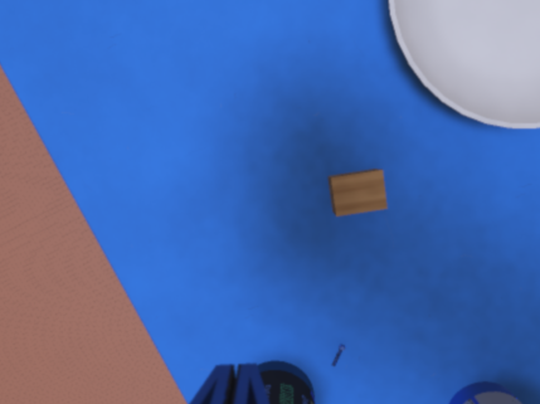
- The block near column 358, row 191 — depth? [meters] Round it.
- 0.29 meters from the camera.
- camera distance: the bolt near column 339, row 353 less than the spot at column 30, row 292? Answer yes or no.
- yes
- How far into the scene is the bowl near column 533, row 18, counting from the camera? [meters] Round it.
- About 0.29 meters.
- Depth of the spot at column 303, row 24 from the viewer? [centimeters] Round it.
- Looks like 31 centimeters.
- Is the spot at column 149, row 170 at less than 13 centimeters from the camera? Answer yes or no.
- no
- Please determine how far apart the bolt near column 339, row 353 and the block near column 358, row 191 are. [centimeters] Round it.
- Around 13 centimeters.
